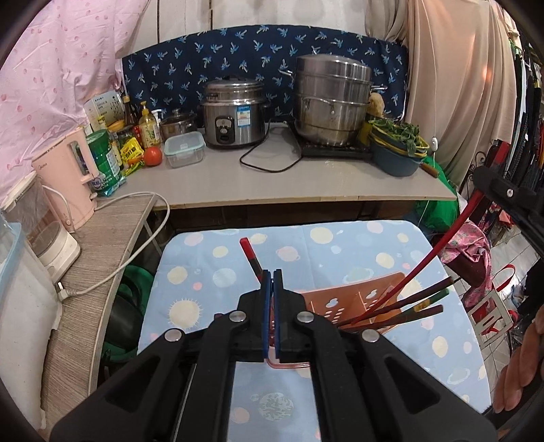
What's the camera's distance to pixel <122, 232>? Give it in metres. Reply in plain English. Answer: Pixel <122, 232> is at a depth of 0.390 metres.
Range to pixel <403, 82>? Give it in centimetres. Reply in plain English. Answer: In this image, the depth of pixel <403, 82> is roughly 71.7 centimetres.
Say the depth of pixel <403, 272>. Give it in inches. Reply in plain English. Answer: The distance from the camera to pixel <403, 272> is 15.2 inches.
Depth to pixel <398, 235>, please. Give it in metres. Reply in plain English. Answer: From where the picture was taken, pixel <398, 235> is about 0.471 metres away.
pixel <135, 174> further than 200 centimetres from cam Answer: No
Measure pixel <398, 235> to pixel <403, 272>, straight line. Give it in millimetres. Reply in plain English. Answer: The 3D distance between pixel <398, 235> and pixel <403, 272> comes to 119 millimetres.
